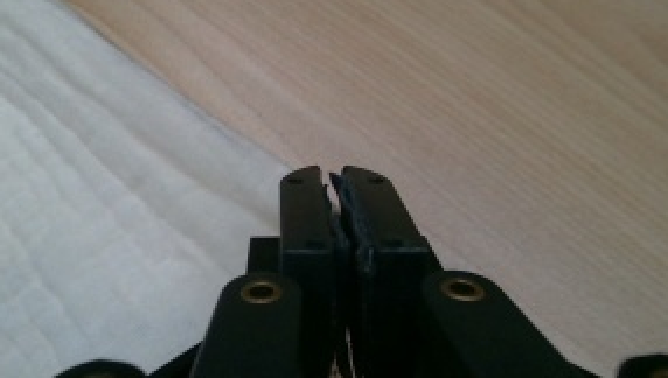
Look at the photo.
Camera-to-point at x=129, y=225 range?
approx. 0.14 metres
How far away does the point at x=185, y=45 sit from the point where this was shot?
approx. 0.17 metres
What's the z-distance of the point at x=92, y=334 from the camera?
approx. 0.12 metres
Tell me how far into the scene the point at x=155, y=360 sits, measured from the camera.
approx. 0.12 metres
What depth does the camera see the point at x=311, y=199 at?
approx. 0.09 metres
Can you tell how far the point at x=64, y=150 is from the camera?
approx. 0.15 metres
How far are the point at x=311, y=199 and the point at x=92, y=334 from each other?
approx. 0.07 metres
